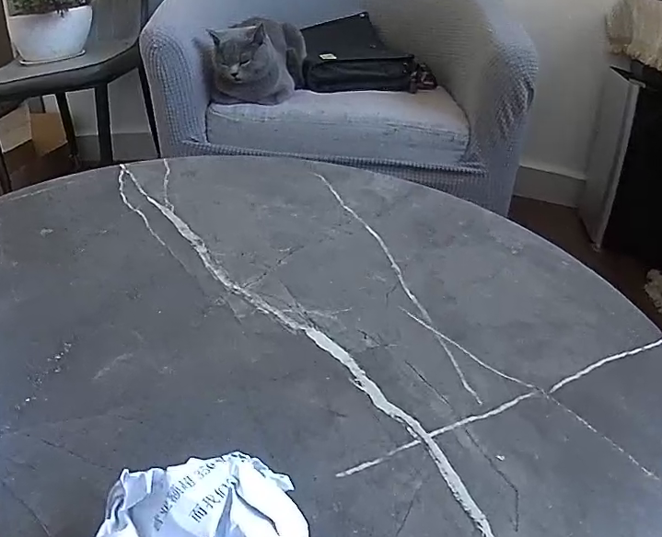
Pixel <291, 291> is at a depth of 24.5 cm.
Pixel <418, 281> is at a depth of 25.7 cm.
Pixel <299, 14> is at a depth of 131.9 cm.
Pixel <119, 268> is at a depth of 25.6 cm.
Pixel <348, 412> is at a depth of 18.6 cm.
